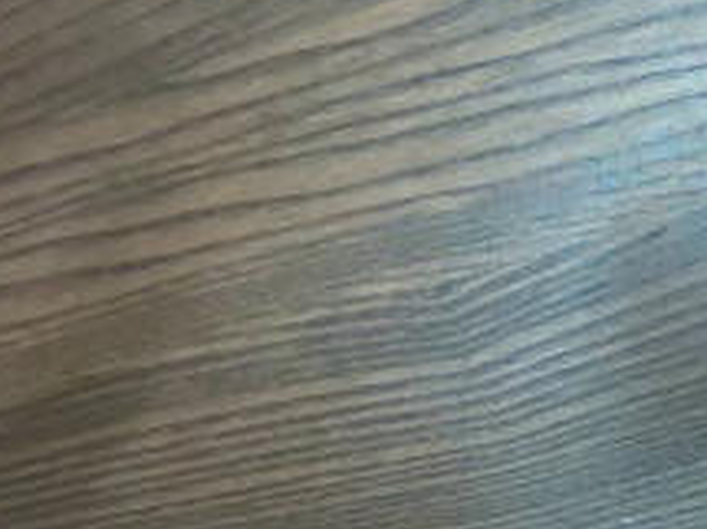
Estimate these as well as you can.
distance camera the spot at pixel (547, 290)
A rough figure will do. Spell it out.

Twenty-six centimetres.

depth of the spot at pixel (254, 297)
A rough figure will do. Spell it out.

Twenty-nine centimetres.

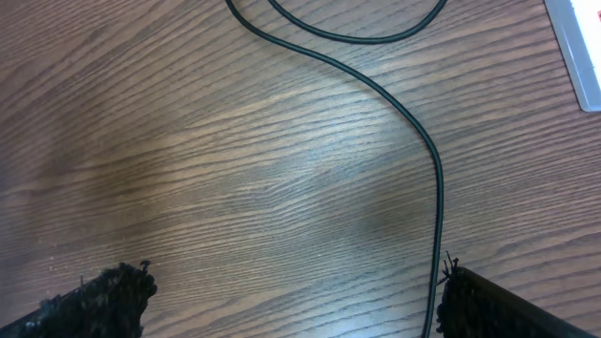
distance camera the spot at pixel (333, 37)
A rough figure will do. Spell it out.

Twenty-five centimetres.

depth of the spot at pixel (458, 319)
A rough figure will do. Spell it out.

Nine centimetres.

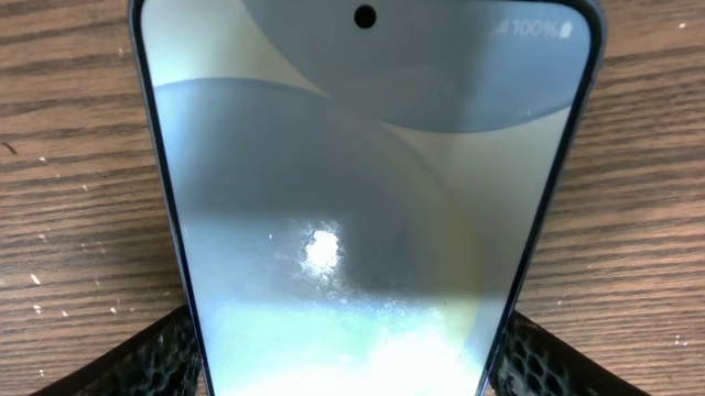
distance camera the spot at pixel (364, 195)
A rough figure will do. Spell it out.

Seven centimetres.

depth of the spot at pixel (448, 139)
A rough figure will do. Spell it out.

Six centimetres.

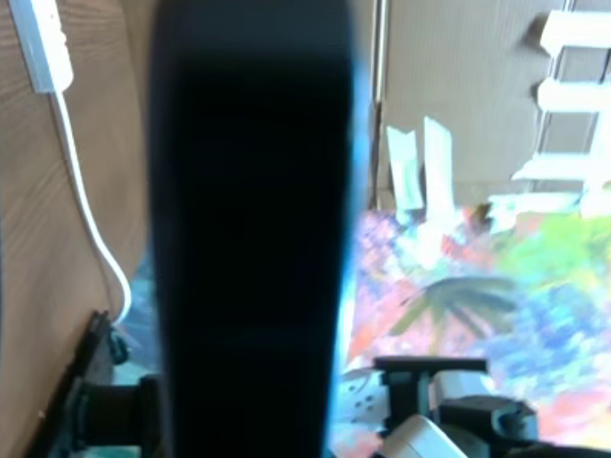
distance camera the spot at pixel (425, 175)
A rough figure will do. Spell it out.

One hundred two centimetres.

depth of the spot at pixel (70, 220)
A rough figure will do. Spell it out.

Fifty-six centimetres.

